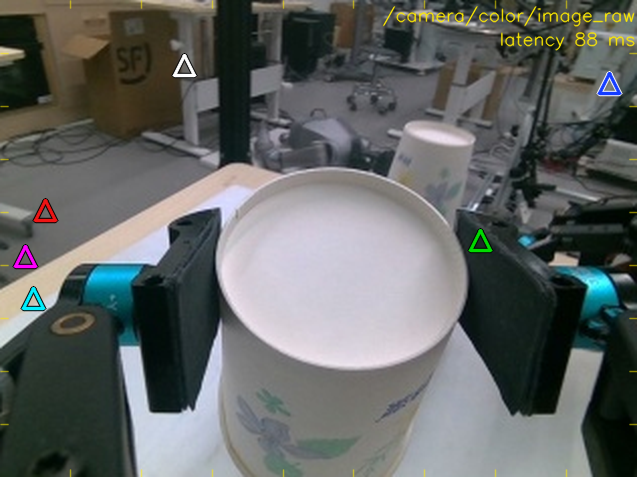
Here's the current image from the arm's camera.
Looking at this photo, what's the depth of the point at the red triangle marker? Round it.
6 feet.
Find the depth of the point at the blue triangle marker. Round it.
10 feet.
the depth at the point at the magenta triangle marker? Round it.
5 feet.
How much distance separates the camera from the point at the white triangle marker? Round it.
7 feet.
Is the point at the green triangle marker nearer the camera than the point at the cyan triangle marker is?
Yes.
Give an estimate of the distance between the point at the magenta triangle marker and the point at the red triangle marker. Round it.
1 foot.
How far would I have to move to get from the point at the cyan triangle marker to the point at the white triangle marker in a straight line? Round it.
6 feet.
